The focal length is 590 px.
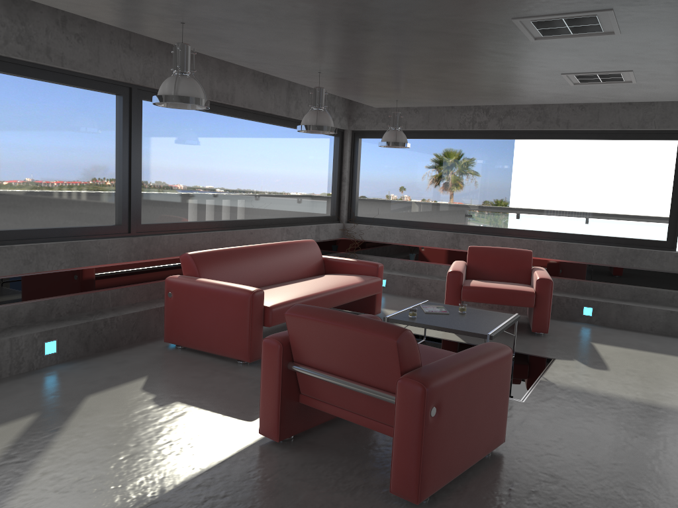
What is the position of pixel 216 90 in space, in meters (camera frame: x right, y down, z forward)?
(-1.38, -1.85, 6.64)

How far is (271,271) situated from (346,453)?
3165 millimetres

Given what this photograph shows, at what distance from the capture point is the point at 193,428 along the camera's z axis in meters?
3.75

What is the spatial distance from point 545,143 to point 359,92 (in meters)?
2.98

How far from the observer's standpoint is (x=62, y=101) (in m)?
5.18

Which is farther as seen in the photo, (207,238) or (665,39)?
(207,238)

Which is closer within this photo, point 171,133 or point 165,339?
point 165,339

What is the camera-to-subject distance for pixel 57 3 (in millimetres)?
3717

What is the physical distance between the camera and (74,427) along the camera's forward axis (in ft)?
12.0

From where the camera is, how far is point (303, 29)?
4047 millimetres

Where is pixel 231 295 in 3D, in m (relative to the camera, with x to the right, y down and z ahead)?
(-0.92, 0.35, 5.04)

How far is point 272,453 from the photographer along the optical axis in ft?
11.3

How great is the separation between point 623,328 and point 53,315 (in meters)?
6.37

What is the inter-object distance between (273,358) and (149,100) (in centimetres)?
363

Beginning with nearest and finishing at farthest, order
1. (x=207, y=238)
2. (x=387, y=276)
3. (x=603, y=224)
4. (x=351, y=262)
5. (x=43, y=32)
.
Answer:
(x=43, y=32) < (x=207, y=238) < (x=351, y=262) < (x=603, y=224) < (x=387, y=276)

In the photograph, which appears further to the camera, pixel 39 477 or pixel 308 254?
pixel 308 254

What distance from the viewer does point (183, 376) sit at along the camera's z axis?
4705 mm

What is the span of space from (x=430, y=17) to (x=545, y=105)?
189 inches

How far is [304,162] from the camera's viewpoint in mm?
8623

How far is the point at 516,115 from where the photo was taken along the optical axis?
26.4 ft

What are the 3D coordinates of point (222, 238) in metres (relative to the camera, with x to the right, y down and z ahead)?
(-1.38, -0.19, 6.99)

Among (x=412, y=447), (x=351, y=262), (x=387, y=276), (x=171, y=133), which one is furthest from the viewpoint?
(x=387, y=276)

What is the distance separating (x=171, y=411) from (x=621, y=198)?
632cm
